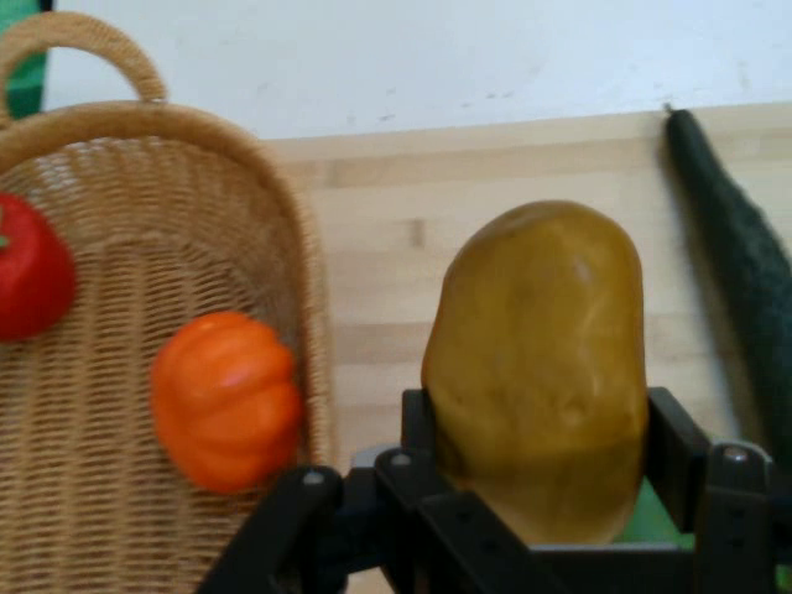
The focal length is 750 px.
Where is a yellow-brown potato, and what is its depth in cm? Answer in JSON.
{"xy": [535, 378], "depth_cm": 15.9}
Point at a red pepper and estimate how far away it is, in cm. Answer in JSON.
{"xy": [37, 265], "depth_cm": 39.3}
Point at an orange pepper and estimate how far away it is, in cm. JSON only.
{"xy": [227, 405], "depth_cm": 32.5}
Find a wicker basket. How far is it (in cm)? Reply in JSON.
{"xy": [175, 210], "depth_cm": 45.3}
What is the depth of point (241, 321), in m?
0.356
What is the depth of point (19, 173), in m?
0.433
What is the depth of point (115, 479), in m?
0.387
